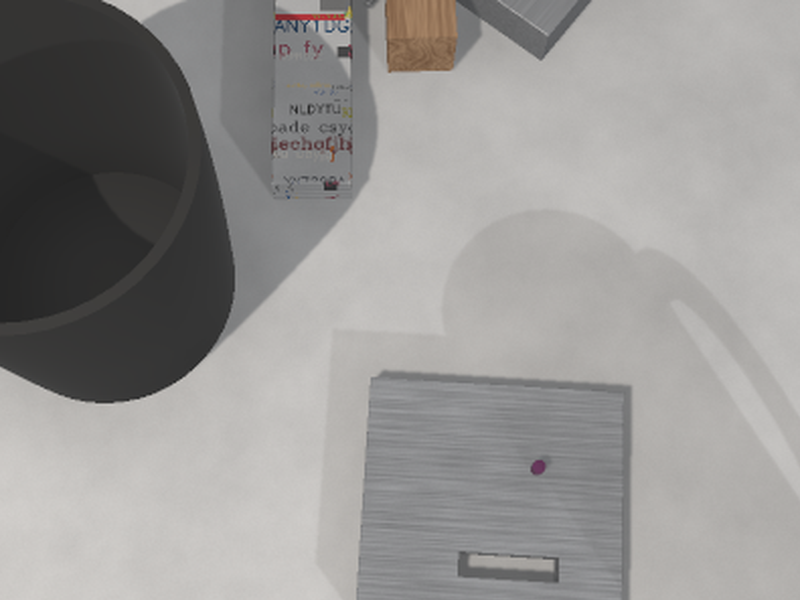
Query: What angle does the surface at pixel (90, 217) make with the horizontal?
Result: 0 degrees
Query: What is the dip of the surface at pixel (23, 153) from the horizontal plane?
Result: 86 degrees
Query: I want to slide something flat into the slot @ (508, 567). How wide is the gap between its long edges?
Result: 0.010 metres
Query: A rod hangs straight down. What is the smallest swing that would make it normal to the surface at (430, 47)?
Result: 89 degrees
